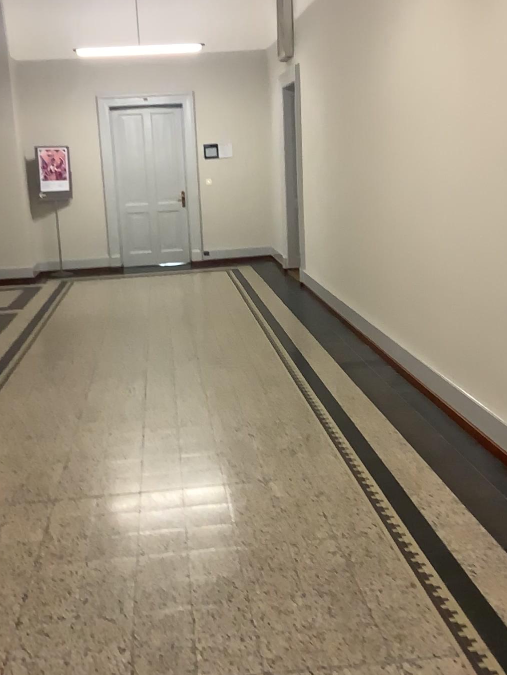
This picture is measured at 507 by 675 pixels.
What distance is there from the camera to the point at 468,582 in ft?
9.58

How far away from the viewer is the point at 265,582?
2980 mm

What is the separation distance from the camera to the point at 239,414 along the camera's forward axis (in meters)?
4.81

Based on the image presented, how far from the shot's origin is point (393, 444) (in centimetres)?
424

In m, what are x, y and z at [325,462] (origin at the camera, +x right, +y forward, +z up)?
(0.36, 4.05, -0.62)

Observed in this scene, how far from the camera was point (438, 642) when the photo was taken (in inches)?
102

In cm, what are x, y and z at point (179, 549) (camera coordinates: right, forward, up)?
(-30, 324, -84)

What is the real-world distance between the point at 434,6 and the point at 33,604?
3.69 m

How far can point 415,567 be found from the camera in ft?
10.0

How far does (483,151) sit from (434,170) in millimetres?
747

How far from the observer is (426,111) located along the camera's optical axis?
15.4ft

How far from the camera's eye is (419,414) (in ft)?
15.5

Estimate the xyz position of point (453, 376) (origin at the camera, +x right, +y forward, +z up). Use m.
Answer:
(1.15, 4.66, -0.22)

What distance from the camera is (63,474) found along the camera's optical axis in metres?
4.01
